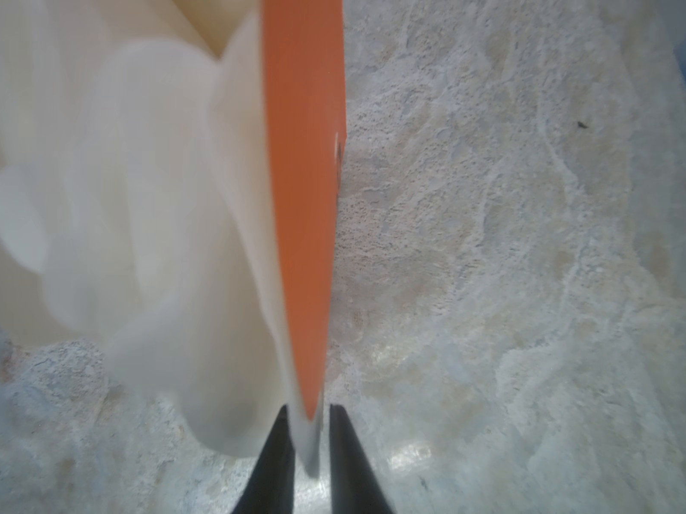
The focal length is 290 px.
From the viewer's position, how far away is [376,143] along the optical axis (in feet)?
0.506

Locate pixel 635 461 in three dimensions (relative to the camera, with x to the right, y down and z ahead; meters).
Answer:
(0.146, 0.096, 0.163)

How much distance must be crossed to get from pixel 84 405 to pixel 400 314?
0.572 feet

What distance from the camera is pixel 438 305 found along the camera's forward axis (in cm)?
15.6

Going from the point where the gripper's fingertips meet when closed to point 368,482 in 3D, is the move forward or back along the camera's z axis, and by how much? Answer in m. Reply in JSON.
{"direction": "back", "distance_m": 0.030}

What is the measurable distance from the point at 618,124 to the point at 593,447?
15.5 cm

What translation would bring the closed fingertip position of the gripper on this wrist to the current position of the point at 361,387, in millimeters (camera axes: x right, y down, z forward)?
(20, 14, 58)

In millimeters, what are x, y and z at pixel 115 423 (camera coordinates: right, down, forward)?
(-122, 83, 141)

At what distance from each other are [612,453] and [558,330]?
0.207 feet

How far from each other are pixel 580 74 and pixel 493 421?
0.174 metres

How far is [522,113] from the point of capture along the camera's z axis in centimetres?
16.1

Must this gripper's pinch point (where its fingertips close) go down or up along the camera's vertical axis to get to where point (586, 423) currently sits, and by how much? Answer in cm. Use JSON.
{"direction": "down", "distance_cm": 2.9}

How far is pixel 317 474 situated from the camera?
15.0 cm

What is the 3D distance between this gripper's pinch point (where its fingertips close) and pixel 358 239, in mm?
85

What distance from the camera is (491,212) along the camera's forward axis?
6.26 inches

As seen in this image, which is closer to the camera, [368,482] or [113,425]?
[368,482]

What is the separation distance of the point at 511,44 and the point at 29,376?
0.305 metres

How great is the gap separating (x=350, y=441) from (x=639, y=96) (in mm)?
212

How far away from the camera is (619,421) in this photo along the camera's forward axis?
163mm

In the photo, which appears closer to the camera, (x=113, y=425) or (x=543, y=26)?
(x=113, y=425)

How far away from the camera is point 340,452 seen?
0.231 feet

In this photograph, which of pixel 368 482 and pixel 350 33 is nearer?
pixel 368 482

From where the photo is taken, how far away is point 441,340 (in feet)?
0.512

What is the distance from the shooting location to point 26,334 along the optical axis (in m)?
0.138

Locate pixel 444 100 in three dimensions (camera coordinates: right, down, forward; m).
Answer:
(0.052, -0.077, 0.158)
